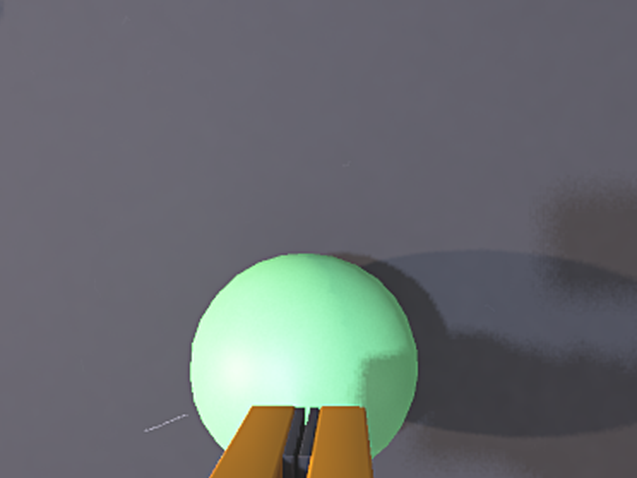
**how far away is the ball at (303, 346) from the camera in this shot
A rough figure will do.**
16 centimeters

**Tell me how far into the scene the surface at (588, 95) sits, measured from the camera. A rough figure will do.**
20 centimeters

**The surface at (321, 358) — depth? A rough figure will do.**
16 centimeters

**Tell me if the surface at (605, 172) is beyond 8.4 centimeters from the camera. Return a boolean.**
true

